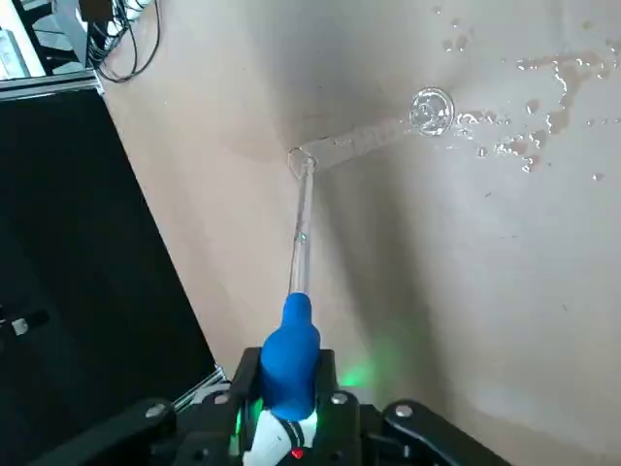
Which way should I jog the tool to line it up with the graduated cylinder at pixel x=363, y=143, left or right?
right
Up or down, and how much, to bring the fingers in line with the graduated cylinder at pixel x=363, y=143 in the wrist camera picture in cm? Positive means down.
-12.1
